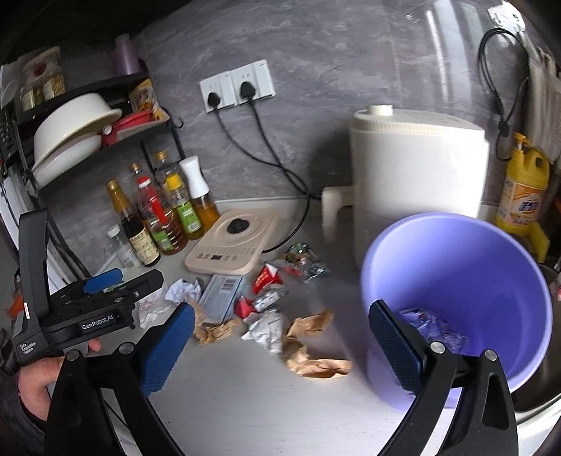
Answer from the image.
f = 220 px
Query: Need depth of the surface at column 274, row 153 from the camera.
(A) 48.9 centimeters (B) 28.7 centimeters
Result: (A)
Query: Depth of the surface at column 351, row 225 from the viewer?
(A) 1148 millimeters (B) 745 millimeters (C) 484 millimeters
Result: (C)
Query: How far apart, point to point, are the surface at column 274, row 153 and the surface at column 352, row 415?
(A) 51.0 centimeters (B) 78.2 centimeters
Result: (A)
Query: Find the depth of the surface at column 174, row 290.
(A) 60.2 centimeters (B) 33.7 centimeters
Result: (B)
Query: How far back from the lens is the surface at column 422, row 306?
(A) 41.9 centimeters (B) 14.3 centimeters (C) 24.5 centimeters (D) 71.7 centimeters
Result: (C)
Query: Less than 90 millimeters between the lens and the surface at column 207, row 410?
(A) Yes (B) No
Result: (B)
